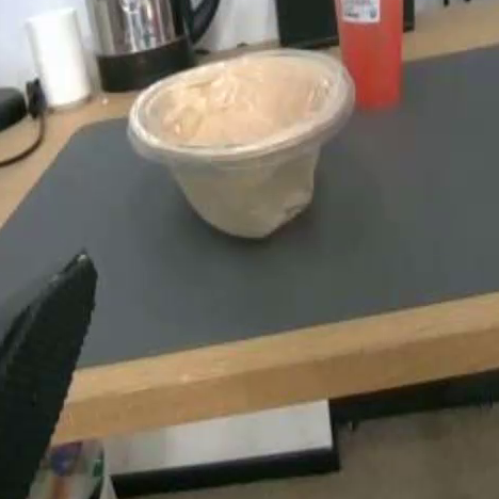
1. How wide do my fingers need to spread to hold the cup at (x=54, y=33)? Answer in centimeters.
6.3 centimeters
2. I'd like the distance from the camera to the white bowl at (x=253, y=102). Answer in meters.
0.451 meters
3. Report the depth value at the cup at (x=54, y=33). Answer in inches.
28.0 inches
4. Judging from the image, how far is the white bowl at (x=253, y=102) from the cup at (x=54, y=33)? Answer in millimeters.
394 millimeters
